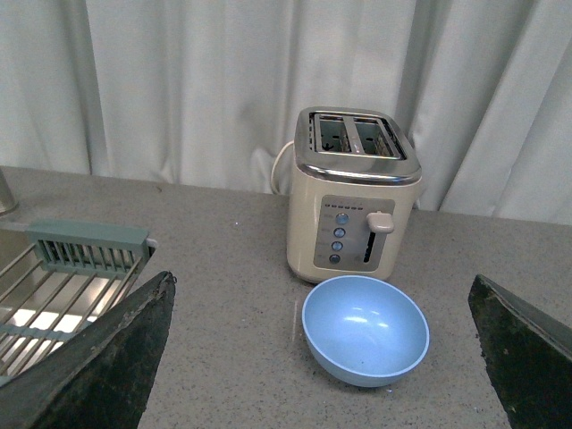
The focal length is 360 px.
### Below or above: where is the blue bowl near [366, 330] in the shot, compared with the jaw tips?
In the shot, the blue bowl near [366, 330] is below the jaw tips.

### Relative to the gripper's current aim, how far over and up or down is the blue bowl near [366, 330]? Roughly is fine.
It needs 9 cm to the right and 27 cm down.

